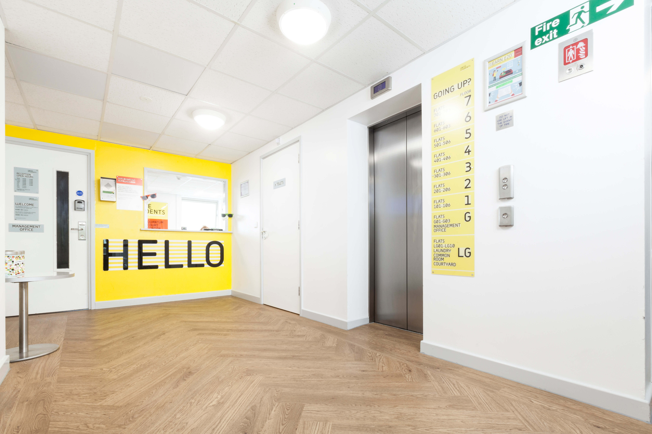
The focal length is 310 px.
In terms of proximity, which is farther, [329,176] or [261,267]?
[261,267]

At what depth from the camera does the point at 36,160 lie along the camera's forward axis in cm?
407

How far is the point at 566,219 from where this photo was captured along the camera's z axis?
179 centimetres

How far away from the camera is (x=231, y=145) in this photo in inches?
188

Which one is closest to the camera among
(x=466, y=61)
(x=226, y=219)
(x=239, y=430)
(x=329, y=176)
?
(x=239, y=430)

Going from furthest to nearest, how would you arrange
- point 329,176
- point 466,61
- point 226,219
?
point 226,219 > point 329,176 > point 466,61

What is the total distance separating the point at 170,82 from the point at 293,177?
1.75 metres

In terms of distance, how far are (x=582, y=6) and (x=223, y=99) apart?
3.02 meters

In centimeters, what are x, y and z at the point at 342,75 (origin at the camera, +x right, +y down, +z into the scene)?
(15, -133, 289)

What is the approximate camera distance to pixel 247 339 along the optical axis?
2.91 metres

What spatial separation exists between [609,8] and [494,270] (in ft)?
5.27

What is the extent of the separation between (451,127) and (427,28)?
0.75 m

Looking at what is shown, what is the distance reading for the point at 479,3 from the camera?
2.04m

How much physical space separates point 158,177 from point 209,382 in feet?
13.3

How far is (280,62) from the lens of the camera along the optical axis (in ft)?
8.77

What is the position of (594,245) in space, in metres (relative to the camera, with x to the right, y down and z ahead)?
(1.47, 0.16, 1.69)

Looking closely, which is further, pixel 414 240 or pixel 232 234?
pixel 232 234

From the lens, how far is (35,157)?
405 centimetres

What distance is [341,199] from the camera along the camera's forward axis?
3.35 m

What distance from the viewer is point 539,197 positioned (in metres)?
1.89

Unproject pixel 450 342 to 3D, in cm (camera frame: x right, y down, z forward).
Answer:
(94, 95, 231)

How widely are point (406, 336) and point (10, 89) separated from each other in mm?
4561
